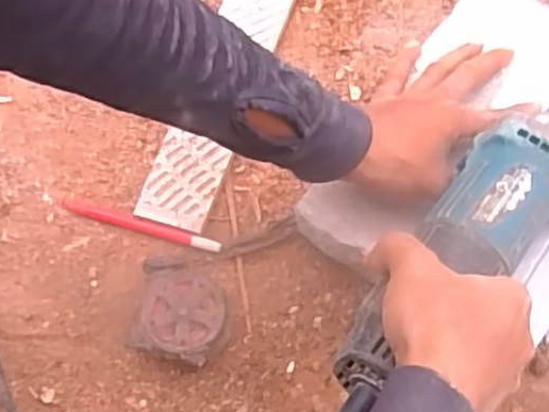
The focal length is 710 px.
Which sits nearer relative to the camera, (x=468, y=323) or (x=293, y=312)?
(x=468, y=323)

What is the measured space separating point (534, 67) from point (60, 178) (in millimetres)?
389

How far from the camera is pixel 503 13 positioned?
54.9 centimetres

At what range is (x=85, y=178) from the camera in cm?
61.1

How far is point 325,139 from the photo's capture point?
16.46 inches

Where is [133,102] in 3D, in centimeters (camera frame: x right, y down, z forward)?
(-7.2, -5.2, 38.9)

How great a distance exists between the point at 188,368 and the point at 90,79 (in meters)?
0.252

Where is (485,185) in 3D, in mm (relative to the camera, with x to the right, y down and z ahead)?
(122, -11, 404)

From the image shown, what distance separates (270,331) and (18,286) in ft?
0.674

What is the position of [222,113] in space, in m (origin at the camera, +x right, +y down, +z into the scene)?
(-0.026, -0.048, 0.395)

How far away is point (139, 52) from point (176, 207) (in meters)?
0.247

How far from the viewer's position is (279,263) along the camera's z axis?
22.21 inches

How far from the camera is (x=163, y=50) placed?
36.3 centimetres

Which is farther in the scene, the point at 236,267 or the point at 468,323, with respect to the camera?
the point at 236,267

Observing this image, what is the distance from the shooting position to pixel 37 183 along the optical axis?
0.614m

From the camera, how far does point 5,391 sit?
54.3 cm

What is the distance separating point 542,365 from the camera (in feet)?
1.702

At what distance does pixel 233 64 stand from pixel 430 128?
0.142 m

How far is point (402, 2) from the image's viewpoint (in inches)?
26.47

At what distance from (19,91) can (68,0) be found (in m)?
0.336
